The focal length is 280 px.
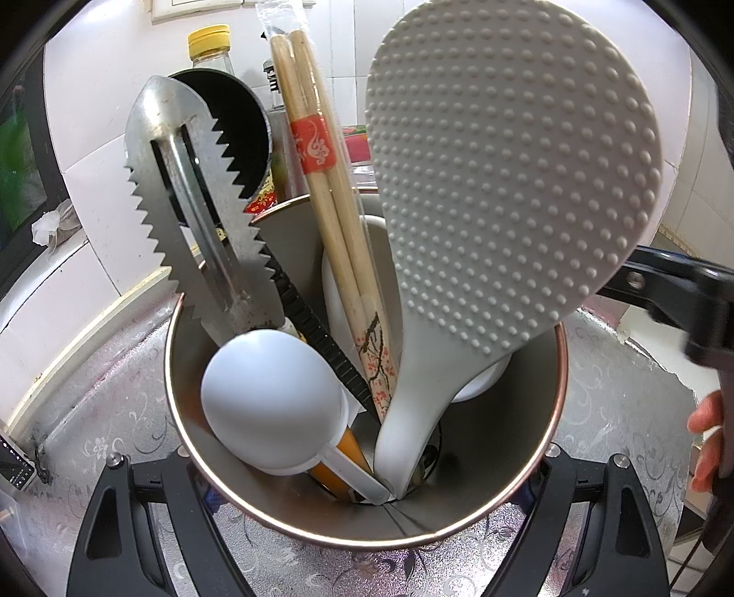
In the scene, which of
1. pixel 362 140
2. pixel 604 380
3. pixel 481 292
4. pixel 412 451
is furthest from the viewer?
pixel 362 140

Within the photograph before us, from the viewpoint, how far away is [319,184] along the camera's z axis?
64mm

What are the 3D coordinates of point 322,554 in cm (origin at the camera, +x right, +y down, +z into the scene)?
(-2.7, 14.2, 12.0)

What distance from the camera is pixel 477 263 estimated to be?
46mm

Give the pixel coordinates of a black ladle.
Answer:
(230, 120)

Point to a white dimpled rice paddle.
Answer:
(505, 184)

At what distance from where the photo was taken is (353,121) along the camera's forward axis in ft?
1.028

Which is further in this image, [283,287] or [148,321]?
[148,321]

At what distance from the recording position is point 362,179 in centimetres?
27.4

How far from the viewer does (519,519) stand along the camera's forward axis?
12.6 cm

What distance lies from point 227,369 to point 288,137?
221 millimetres

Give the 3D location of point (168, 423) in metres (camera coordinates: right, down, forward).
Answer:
(-0.157, 0.087, 0.168)

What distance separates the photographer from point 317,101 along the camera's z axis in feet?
0.169

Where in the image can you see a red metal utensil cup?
(505, 459)

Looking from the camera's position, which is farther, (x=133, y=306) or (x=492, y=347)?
(x=133, y=306)

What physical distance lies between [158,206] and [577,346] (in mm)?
302

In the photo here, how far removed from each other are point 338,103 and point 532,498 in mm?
395

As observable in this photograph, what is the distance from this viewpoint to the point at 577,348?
0.213 meters

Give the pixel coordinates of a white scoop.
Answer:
(271,395)

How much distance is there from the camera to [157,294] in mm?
225

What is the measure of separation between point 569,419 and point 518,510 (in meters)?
0.084
